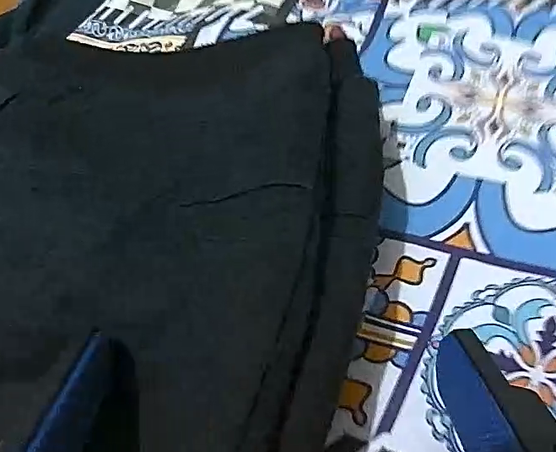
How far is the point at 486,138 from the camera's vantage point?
175 millimetres

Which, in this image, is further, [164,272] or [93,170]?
[93,170]

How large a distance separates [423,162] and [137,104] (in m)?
0.108

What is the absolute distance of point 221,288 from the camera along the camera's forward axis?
0.445 feet

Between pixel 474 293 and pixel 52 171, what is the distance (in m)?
0.145

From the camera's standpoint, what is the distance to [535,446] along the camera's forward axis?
72 mm

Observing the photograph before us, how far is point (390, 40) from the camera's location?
0.224 m

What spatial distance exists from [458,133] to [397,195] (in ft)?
0.115

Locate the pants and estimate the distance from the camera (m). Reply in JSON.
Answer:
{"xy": [118, 222], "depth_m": 0.156}

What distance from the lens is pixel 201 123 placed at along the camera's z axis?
0.174 m

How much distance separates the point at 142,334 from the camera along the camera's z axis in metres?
0.131

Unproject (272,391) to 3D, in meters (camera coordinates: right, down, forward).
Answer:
(-0.001, 0.038, 0.117)

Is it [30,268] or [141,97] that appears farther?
[141,97]

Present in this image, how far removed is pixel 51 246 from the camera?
0.155 m

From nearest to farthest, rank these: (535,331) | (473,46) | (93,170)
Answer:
(535,331), (93,170), (473,46)

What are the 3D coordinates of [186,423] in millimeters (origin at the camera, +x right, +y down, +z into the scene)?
(-21, 46, 114)

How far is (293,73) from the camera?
6.78 inches

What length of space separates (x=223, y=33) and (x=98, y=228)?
0.432ft
